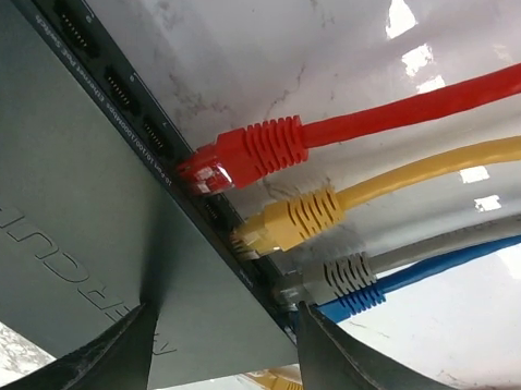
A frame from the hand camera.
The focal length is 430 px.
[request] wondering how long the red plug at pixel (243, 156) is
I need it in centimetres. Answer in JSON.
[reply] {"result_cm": 3.4}
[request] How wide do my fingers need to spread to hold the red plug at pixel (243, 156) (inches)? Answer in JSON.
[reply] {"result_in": 0.6}
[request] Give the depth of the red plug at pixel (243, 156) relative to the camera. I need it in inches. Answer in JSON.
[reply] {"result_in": 4.3}
